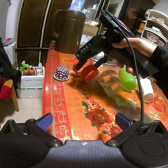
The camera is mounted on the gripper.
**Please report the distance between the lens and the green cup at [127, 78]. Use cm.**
Close to 32.8 cm.

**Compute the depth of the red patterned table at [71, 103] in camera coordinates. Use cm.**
About 23.5 cm from the camera.

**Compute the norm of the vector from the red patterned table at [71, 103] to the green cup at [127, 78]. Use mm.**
About 226 mm.

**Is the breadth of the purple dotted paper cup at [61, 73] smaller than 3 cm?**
Nope.

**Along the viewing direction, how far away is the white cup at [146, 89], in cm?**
Maybe 30.9 cm.

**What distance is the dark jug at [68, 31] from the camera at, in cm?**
Roughly 44.3 cm.

